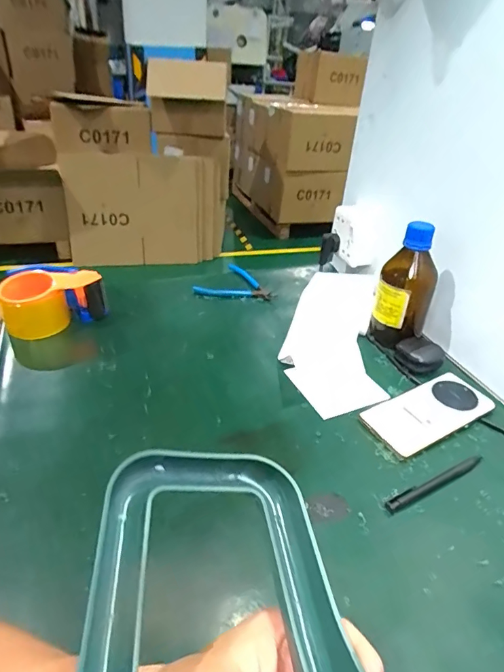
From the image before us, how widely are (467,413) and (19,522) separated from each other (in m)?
0.502

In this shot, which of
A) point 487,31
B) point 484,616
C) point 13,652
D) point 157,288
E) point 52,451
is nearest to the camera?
point 13,652

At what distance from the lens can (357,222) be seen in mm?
794

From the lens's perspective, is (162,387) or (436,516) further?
(162,387)

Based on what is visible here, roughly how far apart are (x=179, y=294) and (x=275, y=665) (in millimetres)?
609

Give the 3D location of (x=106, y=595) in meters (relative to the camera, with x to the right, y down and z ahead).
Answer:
(-0.066, 0.117, 0.194)

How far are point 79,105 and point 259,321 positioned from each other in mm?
1806

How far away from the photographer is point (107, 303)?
0.677 metres

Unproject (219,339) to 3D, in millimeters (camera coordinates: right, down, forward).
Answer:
(-50, 5, 647)

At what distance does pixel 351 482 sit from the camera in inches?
17.86

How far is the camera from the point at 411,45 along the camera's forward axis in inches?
25.43

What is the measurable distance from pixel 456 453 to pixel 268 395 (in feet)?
0.743

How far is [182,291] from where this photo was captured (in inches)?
30.41

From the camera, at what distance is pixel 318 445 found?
0.491 metres

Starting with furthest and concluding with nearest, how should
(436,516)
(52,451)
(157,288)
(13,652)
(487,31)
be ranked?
1. (157,288)
2. (487,31)
3. (52,451)
4. (436,516)
5. (13,652)

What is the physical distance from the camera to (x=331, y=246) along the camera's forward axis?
82.9cm

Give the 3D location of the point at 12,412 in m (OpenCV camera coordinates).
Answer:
(-0.285, 0.091, 0.511)

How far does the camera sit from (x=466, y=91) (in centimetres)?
58.4

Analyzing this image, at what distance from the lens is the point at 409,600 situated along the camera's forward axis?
1.178ft

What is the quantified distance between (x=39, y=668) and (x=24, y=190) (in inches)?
88.90

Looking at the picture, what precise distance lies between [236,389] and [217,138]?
1.992m

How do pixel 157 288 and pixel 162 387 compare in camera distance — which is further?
pixel 157 288
